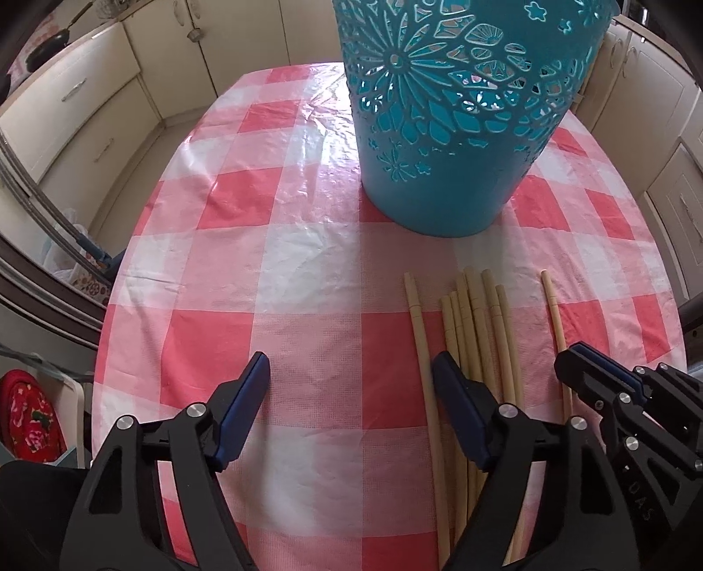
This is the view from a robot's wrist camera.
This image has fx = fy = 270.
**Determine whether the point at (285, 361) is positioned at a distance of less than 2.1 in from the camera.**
no

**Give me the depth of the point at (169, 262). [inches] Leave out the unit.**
5.9

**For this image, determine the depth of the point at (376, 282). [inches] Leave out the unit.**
5.5

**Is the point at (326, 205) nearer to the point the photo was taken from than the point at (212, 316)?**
no

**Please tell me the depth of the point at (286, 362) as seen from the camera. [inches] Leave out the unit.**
4.8

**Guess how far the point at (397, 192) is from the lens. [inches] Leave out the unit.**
5.2

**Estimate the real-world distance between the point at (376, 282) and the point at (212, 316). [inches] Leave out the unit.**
3.6

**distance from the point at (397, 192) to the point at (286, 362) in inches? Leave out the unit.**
4.0

